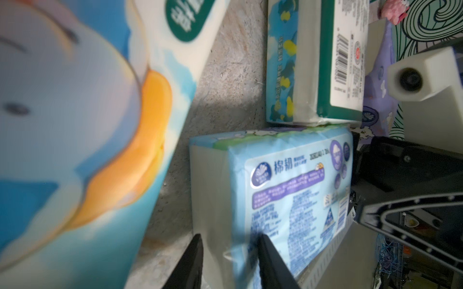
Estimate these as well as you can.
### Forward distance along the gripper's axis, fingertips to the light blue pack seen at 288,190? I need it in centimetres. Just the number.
1.3

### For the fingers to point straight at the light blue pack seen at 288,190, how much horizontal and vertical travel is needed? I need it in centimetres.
3.5 to the right and 2.3 up

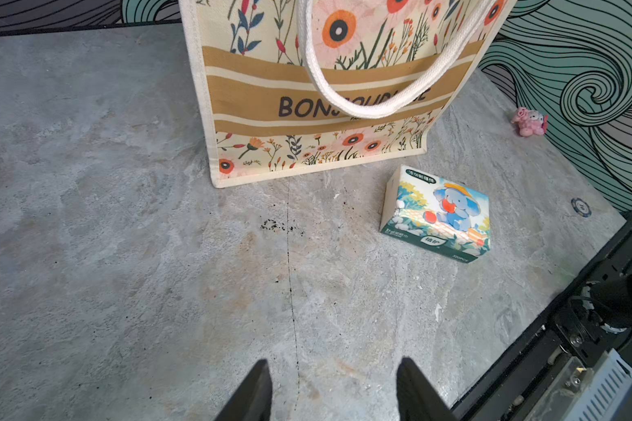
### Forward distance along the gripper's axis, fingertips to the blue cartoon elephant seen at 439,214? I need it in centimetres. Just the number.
26.4

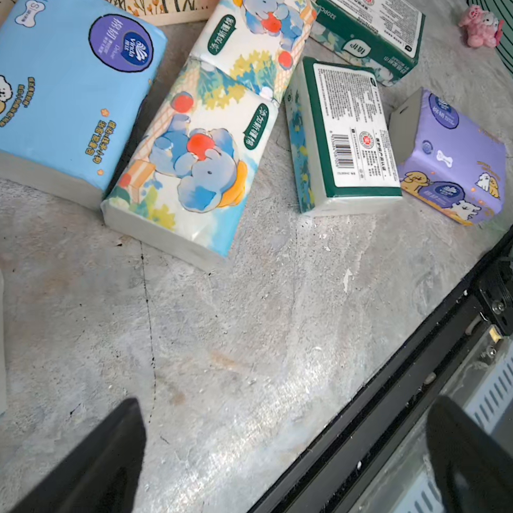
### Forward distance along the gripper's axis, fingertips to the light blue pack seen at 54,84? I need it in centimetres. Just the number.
19.2

